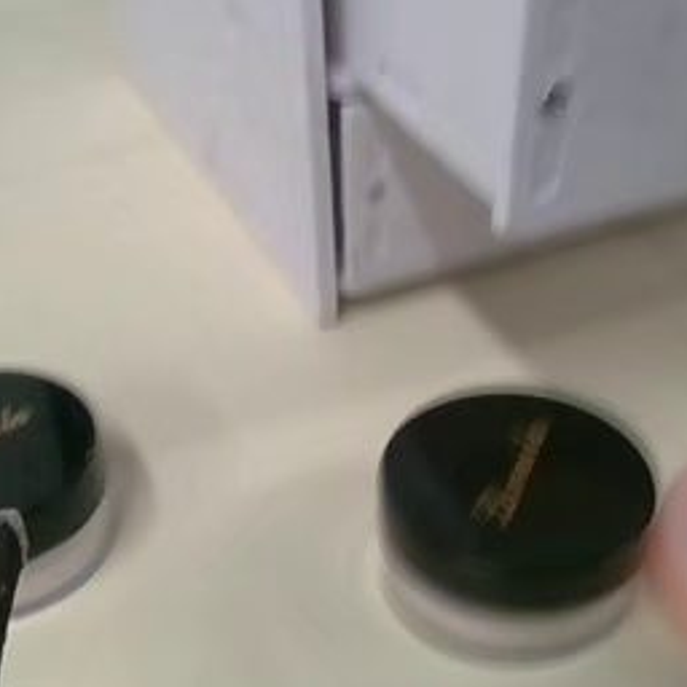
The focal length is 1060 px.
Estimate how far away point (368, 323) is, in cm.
28.1
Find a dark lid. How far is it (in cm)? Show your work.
Pixel: (519, 500)
Endpoints: (382, 500), (656, 500)
Apparent size = 656 - 382 = 274 px
Real size ≈ 5.1 cm
Distance from the camera = focal length · real size / apparent size = 1060 · 5.1 / 274 = 19.7 cm
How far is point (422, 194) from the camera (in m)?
0.267
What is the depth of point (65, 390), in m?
0.232
